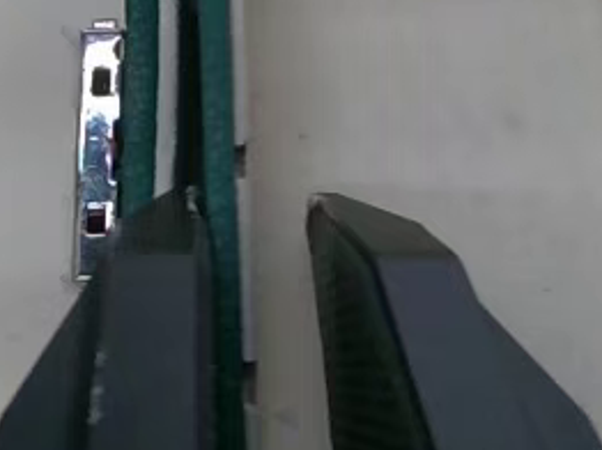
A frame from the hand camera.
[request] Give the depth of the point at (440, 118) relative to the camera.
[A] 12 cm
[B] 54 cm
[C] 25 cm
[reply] A
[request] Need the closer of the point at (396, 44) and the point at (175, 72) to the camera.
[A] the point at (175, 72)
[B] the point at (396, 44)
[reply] A
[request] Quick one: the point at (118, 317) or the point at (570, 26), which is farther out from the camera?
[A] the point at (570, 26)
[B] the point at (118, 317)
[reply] A
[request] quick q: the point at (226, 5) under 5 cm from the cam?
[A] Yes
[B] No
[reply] B
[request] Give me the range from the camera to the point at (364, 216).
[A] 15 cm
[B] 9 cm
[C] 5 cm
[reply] B
